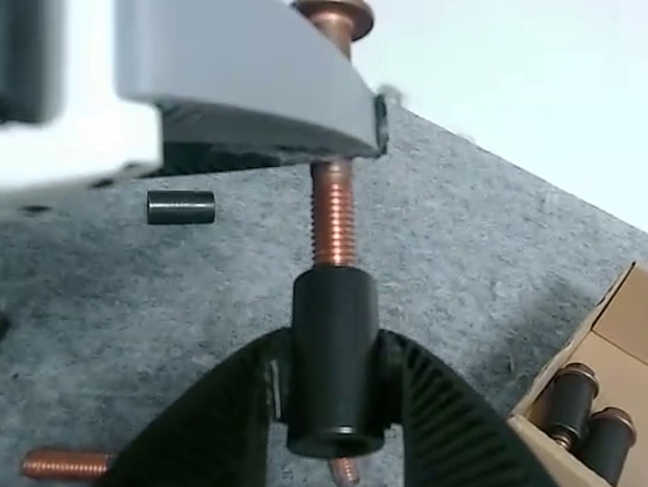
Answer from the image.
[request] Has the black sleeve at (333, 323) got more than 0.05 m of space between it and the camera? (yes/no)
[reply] Yes
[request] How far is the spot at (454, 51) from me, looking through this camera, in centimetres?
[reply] Looks like 45.8 cm.
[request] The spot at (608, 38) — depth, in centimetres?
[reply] I'd estimate 39.0 cm.
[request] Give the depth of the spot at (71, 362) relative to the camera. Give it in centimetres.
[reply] Estimated at 24.1 cm.
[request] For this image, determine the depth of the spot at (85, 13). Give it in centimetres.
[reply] It's roughly 6.1 cm from the lens.
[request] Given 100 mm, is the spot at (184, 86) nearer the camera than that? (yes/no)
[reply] Yes
